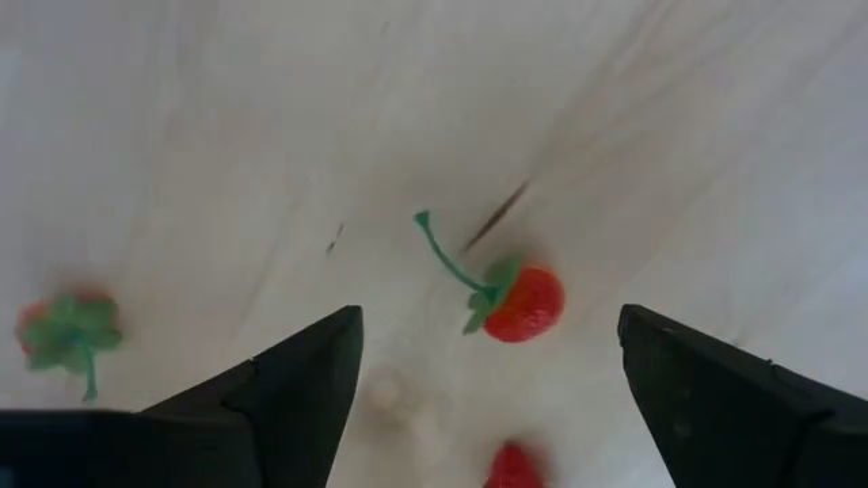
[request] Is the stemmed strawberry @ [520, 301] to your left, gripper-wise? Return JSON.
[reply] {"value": false}
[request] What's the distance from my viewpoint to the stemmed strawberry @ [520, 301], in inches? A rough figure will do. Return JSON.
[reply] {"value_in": 5}
